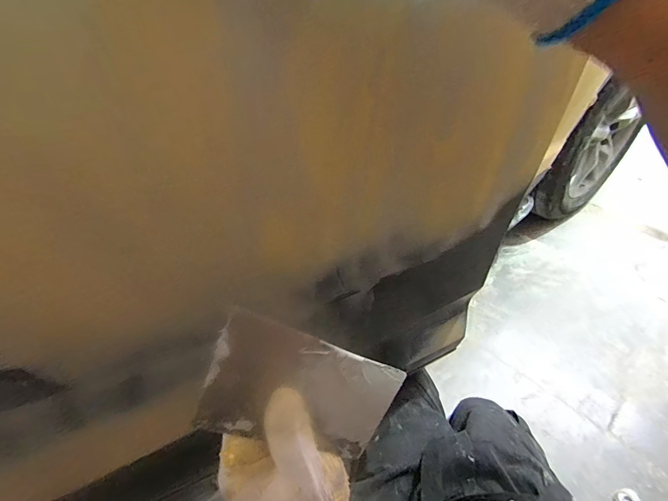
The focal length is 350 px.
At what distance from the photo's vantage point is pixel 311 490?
20.8 centimetres

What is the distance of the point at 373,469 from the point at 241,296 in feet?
1.448

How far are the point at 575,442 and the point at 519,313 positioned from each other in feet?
1.356

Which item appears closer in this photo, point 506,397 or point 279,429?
point 279,429

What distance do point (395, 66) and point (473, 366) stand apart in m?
1.001

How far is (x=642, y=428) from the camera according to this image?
92.7 centimetres

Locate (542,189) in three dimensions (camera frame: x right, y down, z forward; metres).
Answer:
(0.783, -0.228, 1.295)

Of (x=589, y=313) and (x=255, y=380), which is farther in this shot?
(x=589, y=313)

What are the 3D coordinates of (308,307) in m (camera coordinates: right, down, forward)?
(-0.025, 0.057, 0.342)

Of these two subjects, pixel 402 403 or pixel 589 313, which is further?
pixel 589 313

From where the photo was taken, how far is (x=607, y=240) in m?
1.484

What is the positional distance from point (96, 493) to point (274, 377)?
92.2cm

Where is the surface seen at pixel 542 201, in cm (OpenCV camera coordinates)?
(81.9, -19.2, 135.6)

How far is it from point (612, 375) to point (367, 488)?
0.911 meters

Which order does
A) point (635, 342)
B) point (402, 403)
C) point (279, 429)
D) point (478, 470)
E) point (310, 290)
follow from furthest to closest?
1. point (635, 342)
2. point (402, 403)
3. point (478, 470)
4. point (310, 290)
5. point (279, 429)

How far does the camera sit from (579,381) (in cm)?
101.1

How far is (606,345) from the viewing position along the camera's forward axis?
3.607 feet

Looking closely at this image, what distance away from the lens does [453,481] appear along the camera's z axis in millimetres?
555

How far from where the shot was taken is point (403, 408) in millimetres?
654

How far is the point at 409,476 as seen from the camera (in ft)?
1.820

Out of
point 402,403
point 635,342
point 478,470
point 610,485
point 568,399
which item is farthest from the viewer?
point 635,342

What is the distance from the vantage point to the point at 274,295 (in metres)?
0.324

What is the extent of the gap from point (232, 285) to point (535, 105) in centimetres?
31.7
